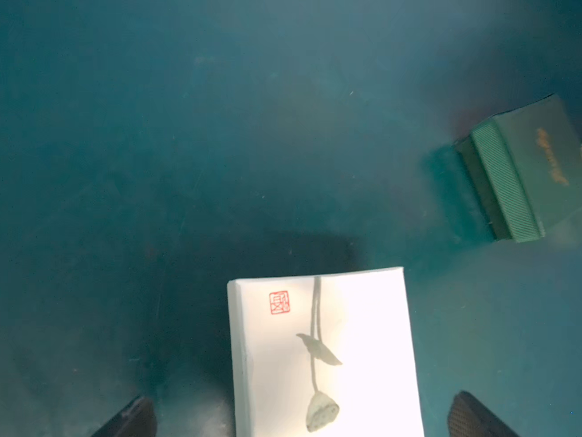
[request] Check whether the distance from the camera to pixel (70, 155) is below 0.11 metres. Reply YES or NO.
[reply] NO
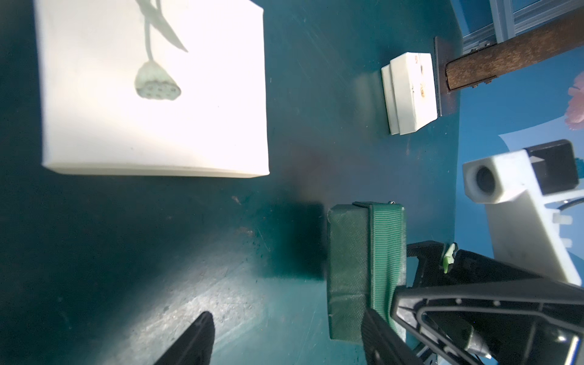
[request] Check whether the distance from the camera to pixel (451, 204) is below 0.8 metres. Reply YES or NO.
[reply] YES
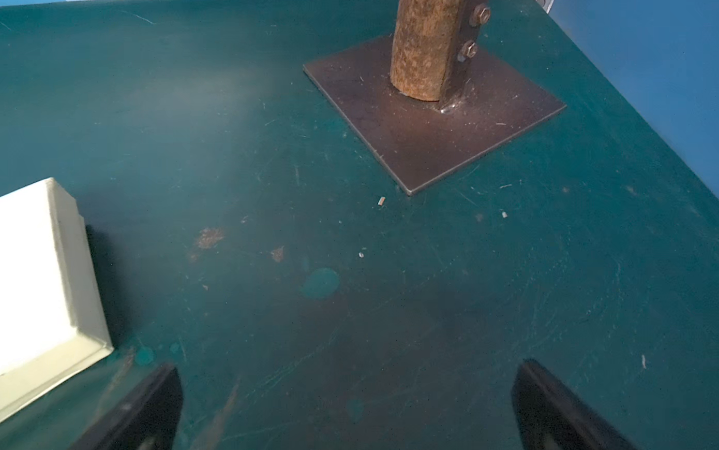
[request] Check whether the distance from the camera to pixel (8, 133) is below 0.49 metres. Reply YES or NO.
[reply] YES
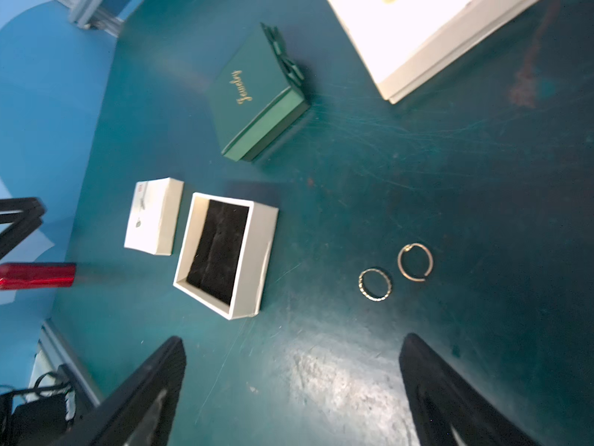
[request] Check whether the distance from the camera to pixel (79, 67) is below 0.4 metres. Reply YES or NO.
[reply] NO
